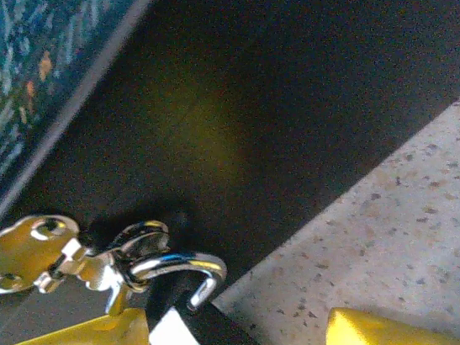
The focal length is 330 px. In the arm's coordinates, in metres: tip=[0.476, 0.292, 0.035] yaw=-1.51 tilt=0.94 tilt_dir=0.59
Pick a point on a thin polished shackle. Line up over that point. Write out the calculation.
Thin polished shackle: pixel (176, 265)
Where the gripper would land: (274, 322)
Offset right in the picture ~ 0.004 m
Offset up in the picture ~ 0.014 m
Picture right, in the arm's axes = (cos(yaw), sin(yaw)) = (cos(-1.51), sin(-1.51)) = (0.061, -0.998)
Picture up, in the arm's axes = (-sin(yaw), cos(yaw)) = (0.998, 0.061)
Move = offset right * picture right + offset up * picture up = 0.004 * (0.061, -0.998) + 0.014 * (0.998, 0.061) = (0.014, -0.003) m
New position = tip + move = (0.476, 0.292) + (0.014, -0.003) = (0.490, 0.289) m
Distance to move = sqrt(0.014**2 + (-0.003)**2) = 0.014 m
Lined up before moving (within 0.02 m)? 0.014 < 0.02, so yes
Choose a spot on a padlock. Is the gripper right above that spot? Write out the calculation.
Padlock: pixel (205, 342)
Where the gripper would land: (274, 322)
Offset right in the picture ~ -0.008 m
Offset up in the picture ~ -0.005 m
Picture right, in the arm's axes = (cos(yaw), sin(yaw)) = (cos(-1.51), sin(-1.51)) = (0.061, -0.998)
Picture up, in the arm's axes = (-sin(yaw), cos(yaw)) = (0.998, 0.061)
Move = offset right * picture right + offset up * picture up = -0.008 * (0.061, -0.998) + (-0.005) * (0.998, 0.061) = (-0.005, 0.008) m
New position = tip + move = (0.476, 0.292) + (-0.005, 0.008) = (0.471, 0.300) m
Distance to move = sqrt((-0.005)**2 + 0.008**2) = 0.009 m
Lined up (within 0.02 m)? 0.009 < 0.02, so yes
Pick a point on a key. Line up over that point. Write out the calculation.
Key: pixel (20, 255)
Where the gripper would land: (274, 322)
Offset right in the picture ~ -0.006 m
Offset up in the picture ~ 0.013 m
Picture right, in the arm's axes = (cos(yaw), sin(yaw)) = (cos(-1.51), sin(-1.51)) = (0.061, -0.998)
Picture up, in the arm's axes = (-sin(yaw), cos(yaw)) = (0.998, 0.061)
Move = offset right * picture right + offset up * picture up = -0.006 * (0.061, -0.998) + 0.013 * (0.998, 0.061) = (0.013, 0.007) m
New position = tip + move = (0.476, 0.292) + (0.013, 0.007) = (0.489, 0.299) m
Distance to move = sqrt(0.013**2 + 0.007**2) = 0.015 m
Lined up before moving (within 0.02 m)? 0.015 < 0.02, so yes
